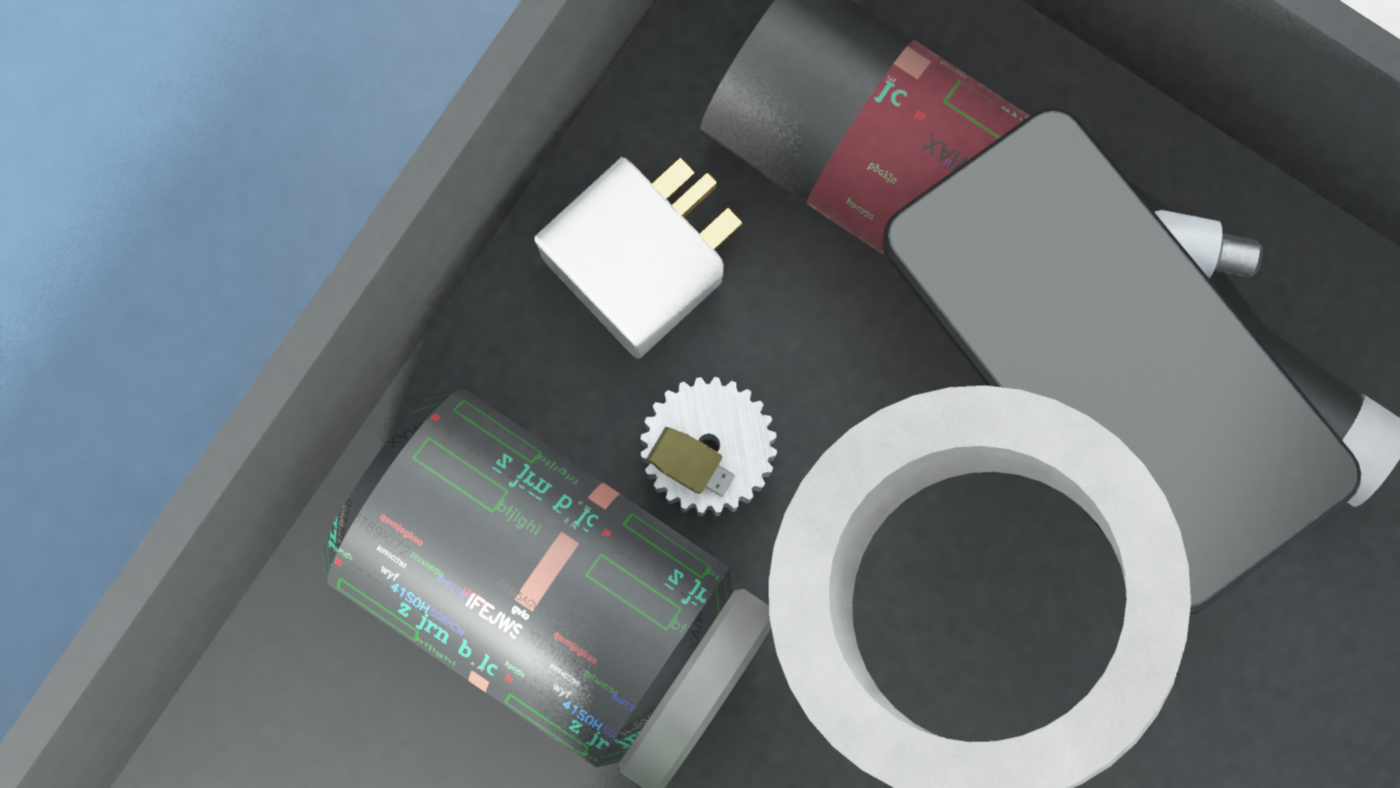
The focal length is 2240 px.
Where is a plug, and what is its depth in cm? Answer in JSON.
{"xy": [637, 251], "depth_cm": 67.6}
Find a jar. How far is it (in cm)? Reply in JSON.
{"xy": [544, 587], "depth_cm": 63.8}
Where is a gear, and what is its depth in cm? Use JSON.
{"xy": [721, 426], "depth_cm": 69.4}
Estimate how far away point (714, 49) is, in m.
0.729
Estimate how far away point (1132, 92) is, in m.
0.728
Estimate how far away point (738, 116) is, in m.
0.677
